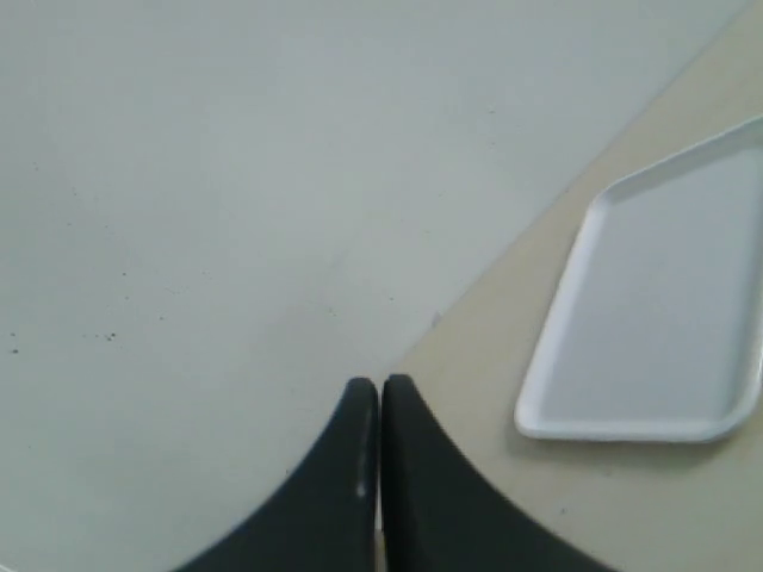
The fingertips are 9.0 in off the tabletop.
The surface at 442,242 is 2.6 in above the tabletop.
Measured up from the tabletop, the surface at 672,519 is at 0.0 in.
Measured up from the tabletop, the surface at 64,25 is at 19.9 in.
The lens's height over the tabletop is 10.8 in.
